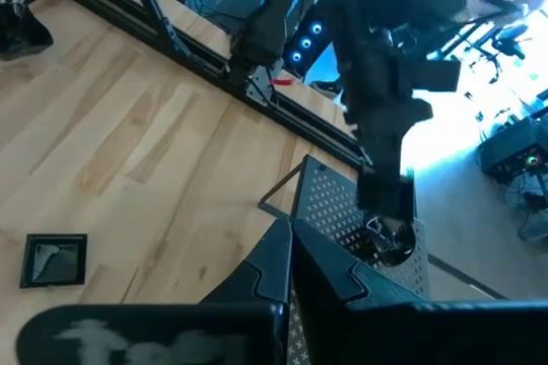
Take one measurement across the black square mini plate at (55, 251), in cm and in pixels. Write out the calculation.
Real size ≈ 5.9 cm
Opposite edges: (53, 234), (53, 285)
Size in pixels = 285 − 234 = 51 px
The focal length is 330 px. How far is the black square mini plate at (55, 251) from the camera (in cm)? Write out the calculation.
Distance = focal length × real size / size in pixels = 330 × 5.9 / 51 = 38.2 cm
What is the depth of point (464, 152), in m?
3.293
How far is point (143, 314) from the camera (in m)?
0.035
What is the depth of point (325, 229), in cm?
42.1
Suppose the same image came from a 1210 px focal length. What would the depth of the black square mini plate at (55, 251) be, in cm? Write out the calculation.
Distance = focal length × real size / size in pixels = 1210 × 5.9 / 51 = 140.0 cm
